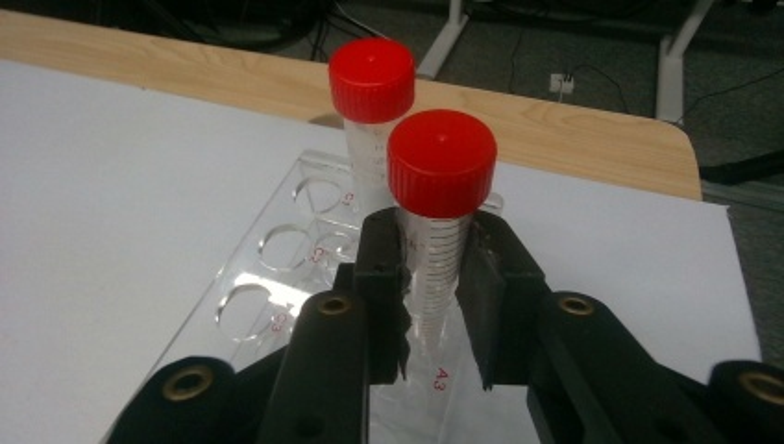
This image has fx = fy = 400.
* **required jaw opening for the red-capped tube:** 1.7 cm
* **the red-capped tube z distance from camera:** 6.4 cm
